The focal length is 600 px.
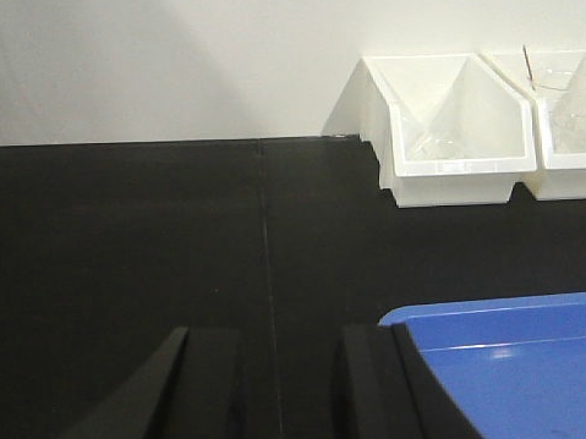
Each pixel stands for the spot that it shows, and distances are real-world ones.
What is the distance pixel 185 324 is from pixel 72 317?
99mm

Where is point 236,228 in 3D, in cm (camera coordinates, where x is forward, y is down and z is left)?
(65.2, 0.9, 6.1)

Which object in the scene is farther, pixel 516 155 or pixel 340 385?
pixel 516 155

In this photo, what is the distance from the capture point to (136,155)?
2.621ft

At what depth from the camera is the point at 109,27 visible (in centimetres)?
76.0

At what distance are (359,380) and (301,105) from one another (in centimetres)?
76.5

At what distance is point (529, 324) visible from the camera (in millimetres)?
494

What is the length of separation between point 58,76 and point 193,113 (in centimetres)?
17.8

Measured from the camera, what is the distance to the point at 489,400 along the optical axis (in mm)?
448

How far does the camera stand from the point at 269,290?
56.2 centimetres

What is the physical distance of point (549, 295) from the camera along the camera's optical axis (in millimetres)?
554

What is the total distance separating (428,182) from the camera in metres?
0.66

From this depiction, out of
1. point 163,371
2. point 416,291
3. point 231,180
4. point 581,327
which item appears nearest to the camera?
point 163,371

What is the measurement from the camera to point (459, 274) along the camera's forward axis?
58.1 centimetres

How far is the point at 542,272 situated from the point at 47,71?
0.64 metres

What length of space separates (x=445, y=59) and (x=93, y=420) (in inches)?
31.53

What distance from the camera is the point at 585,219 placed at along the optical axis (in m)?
0.66

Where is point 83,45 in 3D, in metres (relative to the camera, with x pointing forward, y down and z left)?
(0.769, -0.221, 0.265)

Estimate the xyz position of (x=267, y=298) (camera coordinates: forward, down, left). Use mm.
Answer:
(552, 73, 23)

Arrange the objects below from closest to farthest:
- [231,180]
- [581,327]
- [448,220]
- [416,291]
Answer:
[581,327], [416,291], [448,220], [231,180]

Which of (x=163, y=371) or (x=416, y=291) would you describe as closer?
(x=163, y=371)

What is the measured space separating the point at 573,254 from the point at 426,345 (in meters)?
0.22

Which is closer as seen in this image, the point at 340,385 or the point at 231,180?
the point at 340,385
